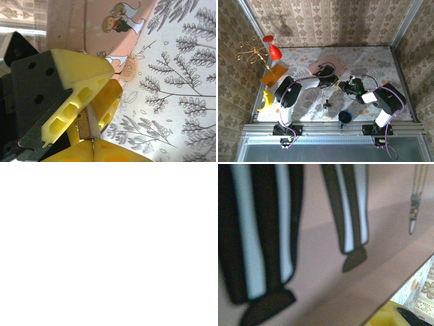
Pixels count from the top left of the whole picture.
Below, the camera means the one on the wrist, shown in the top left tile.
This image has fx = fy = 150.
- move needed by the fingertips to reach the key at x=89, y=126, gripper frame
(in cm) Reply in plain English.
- Using the gripper's own axes, the move from the fingertips to the key at x=89, y=126 is 0.3 centimeters to the left, 1.2 centimeters up and 0.5 centimeters forward.
